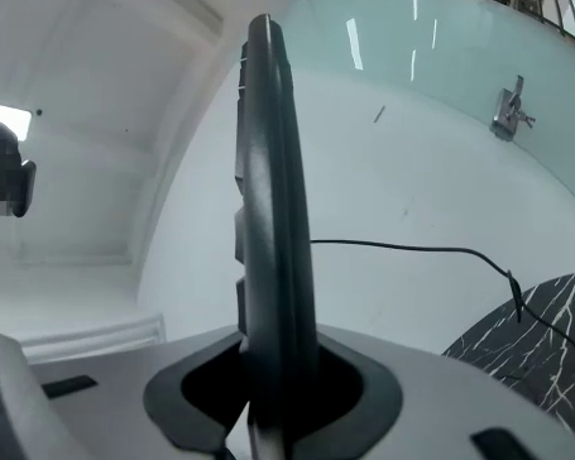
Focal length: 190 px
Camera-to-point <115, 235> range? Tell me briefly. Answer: Depth: 1.82 m.
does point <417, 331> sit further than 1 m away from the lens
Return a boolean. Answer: False
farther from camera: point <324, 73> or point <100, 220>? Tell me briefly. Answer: point <100, 220>
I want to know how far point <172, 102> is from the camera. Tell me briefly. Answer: Approximately 1.58 m.
